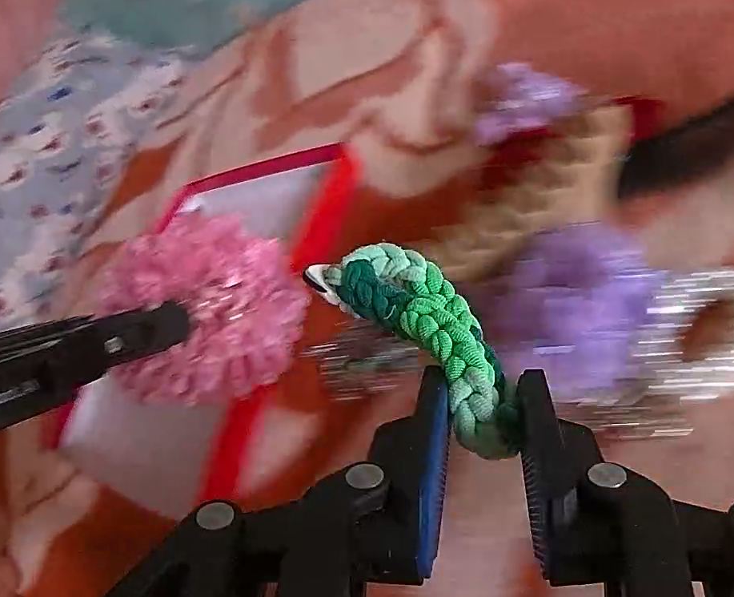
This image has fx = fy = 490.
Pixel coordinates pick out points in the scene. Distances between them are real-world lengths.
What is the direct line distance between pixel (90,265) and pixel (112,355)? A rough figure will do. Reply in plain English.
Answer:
About 0.49m apart.
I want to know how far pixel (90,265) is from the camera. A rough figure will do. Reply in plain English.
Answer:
Looks like 0.57m.
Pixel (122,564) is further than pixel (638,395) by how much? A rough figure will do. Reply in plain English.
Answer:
0.11m behind.
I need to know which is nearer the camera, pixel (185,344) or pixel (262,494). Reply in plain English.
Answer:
Pixel (185,344) is the nearer one.
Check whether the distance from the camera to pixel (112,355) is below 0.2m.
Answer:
Yes
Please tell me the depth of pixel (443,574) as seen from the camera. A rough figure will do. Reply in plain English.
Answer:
Approximately 0.16m.
